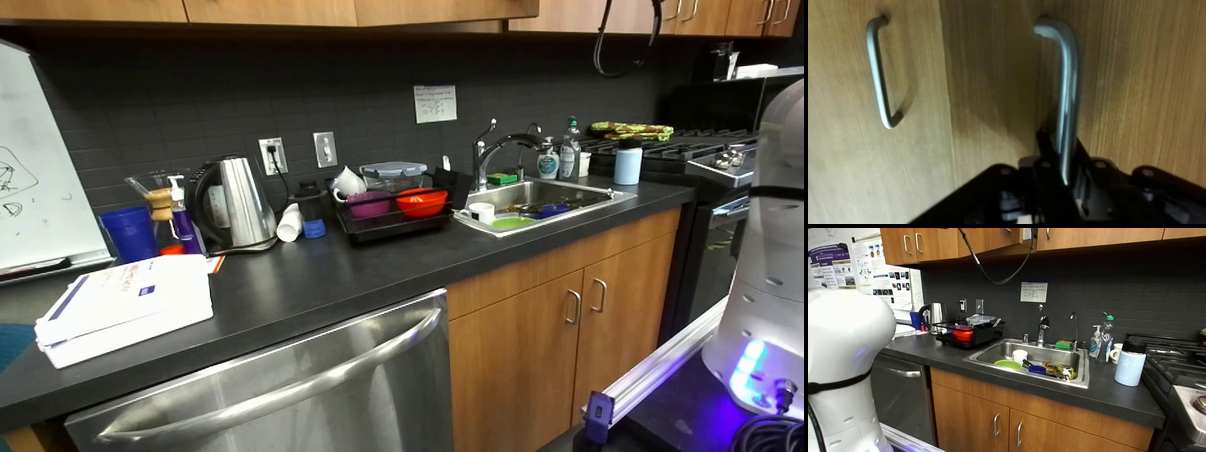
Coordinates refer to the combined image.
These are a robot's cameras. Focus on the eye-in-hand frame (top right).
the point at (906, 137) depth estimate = 0.299 m
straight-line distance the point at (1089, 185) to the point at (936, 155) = 0.217 m
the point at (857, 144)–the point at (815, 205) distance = 0.105 m
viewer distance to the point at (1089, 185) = 0.123 m
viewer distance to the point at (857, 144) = 0.302 m
